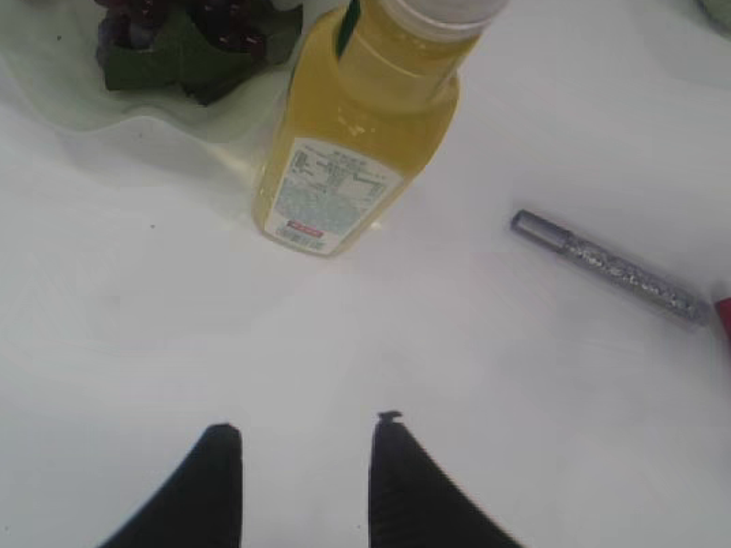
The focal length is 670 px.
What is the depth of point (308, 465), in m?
0.338
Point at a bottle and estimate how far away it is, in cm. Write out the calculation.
Position in the image: (362, 119)
Edges: (294, 68), (442, 139)
Size in the image = sqrt((442 - 294)**2 + (139 - 68)**2) = 164 px
True size ~ 5.8 cm
Depth = focal length * true size / size in the image = 670 * 5.8 / 164 = 23.7 cm
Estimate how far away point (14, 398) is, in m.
0.318
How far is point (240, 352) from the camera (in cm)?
34.2
